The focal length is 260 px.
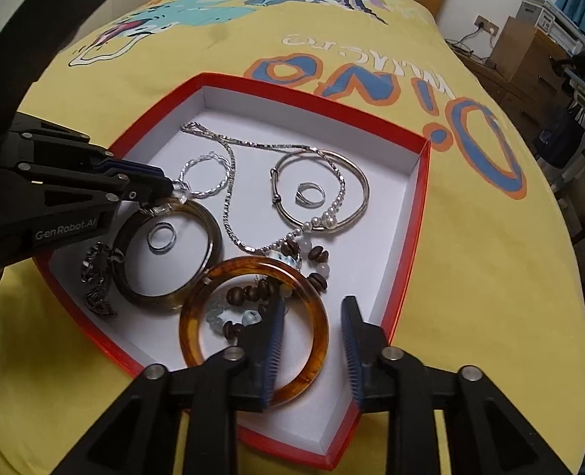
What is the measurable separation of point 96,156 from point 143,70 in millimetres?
237

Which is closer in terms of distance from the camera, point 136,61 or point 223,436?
point 223,436

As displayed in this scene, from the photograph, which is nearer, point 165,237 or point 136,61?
point 165,237

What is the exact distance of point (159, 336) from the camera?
123 millimetres

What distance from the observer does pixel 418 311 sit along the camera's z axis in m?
0.14

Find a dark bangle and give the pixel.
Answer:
(212, 239)

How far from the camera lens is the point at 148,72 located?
10.07 inches

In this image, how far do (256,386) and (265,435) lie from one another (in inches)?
2.18

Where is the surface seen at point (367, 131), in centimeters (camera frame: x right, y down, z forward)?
(5.5, -7.9, 18.0)

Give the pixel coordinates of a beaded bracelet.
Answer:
(317,282)

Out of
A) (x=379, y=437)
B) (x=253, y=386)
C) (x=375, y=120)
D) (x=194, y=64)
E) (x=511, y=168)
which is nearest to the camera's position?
(x=253, y=386)

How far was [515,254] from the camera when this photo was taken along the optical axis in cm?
16.4

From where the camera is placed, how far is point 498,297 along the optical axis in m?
0.14

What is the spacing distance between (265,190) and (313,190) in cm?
3.2

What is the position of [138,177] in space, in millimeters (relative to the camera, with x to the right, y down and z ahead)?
(-90, -35, 132)

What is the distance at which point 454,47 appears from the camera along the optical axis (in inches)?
39.69

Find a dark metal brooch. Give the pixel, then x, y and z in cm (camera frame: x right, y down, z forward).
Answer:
(96,273), at (-12.4, 2.3, 13.1)

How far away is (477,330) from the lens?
13.2 cm

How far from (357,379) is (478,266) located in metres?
0.14

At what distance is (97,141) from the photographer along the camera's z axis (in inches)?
7.42

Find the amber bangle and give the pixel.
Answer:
[319,324]
